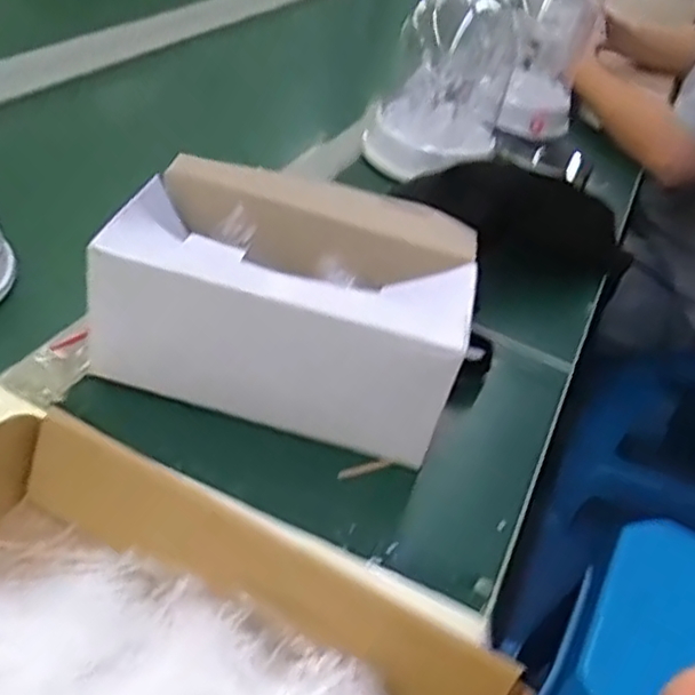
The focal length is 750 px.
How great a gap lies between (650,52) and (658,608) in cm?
94.8

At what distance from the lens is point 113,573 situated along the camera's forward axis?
0.369 meters

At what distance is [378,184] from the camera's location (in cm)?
81.0

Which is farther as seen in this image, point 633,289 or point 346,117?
point 346,117

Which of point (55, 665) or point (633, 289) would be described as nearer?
point (55, 665)

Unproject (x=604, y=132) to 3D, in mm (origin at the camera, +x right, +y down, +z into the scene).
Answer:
(356, -299, 1034)

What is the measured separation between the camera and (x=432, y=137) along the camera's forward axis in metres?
0.805

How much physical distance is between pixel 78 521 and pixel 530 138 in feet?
2.516

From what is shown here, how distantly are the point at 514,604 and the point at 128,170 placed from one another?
1.420 m

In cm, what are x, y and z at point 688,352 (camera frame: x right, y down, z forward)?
(54.7, 0.8, 119.5)

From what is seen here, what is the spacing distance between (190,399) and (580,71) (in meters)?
0.762

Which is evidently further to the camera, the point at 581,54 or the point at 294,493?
the point at 581,54

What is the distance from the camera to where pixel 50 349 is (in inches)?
19.82

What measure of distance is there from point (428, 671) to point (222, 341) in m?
0.227

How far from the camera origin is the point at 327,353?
1.492 ft

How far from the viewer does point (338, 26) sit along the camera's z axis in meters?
1.731

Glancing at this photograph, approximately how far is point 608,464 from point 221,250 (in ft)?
3.671

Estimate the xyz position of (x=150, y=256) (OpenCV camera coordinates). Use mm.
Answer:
(-116, -53, 436)

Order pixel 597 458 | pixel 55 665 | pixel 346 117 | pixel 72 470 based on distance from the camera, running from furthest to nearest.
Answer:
1. pixel 346 117
2. pixel 597 458
3. pixel 72 470
4. pixel 55 665

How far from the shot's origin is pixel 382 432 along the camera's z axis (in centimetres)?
48.6

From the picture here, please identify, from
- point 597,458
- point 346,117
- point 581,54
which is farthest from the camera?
point 346,117

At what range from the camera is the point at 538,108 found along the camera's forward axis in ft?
3.379

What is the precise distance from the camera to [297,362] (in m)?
0.465
